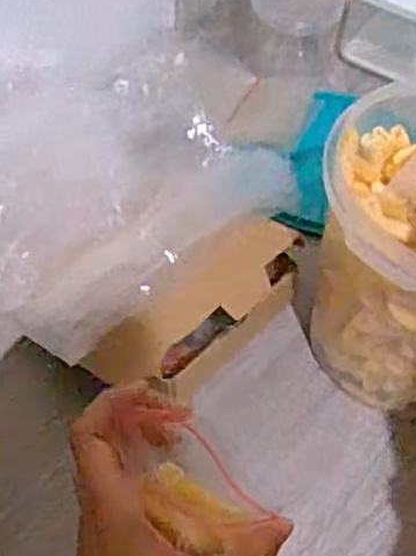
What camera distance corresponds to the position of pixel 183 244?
0.598 meters

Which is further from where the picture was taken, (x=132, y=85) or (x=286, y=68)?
(x=286, y=68)

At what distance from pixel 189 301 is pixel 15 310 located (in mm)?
137

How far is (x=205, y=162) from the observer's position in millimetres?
686

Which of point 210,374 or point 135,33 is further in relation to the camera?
point 135,33

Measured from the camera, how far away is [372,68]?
929mm

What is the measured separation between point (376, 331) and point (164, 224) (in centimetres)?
18.7

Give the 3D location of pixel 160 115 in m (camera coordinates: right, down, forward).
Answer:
(-0.042, -0.139, 0.677)

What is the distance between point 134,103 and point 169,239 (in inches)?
5.33

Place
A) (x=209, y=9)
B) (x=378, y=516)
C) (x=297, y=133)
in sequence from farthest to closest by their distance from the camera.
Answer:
1. (x=209, y=9)
2. (x=297, y=133)
3. (x=378, y=516)

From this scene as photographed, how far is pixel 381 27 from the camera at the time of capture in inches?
38.29

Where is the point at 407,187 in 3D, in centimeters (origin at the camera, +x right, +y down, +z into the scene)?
(14.9, -6.7, 58.7)

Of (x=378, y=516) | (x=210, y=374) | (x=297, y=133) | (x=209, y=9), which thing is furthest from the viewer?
(x=209, y=9)

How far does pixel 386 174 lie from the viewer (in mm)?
605

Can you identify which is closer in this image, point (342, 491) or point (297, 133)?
point (342, 491)

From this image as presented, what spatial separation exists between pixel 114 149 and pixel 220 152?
0.099 m

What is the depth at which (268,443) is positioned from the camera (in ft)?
1.970

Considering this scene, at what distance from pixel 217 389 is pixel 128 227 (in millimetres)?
151

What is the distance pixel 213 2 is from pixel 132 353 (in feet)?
1.688

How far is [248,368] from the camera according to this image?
0.632 m

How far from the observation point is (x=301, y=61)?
86.8cm

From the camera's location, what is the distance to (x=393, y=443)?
0.606 m

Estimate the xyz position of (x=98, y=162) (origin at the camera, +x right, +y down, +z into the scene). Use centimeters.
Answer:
(-9.2, -9.6, 65.1)
